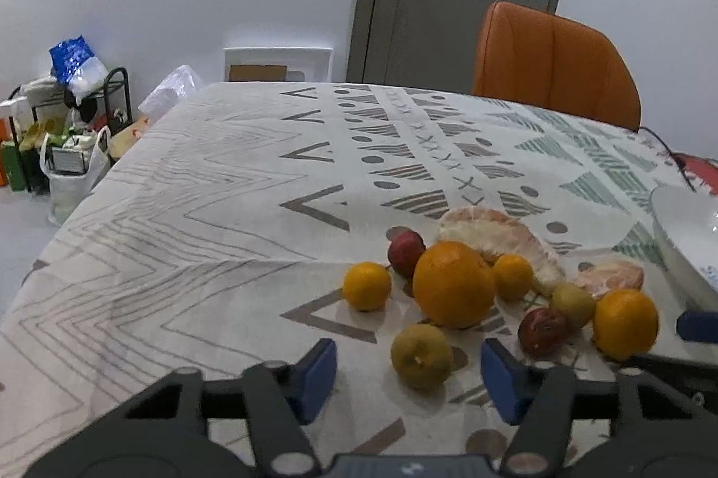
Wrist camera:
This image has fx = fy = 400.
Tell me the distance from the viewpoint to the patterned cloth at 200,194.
24.2 centimeters.
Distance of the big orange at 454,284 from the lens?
It's 18.0 centimeters away.
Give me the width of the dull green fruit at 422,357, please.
Maybe 2.5 centimeters.
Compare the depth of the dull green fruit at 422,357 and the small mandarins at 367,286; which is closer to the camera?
The dull green fruit is nearer.
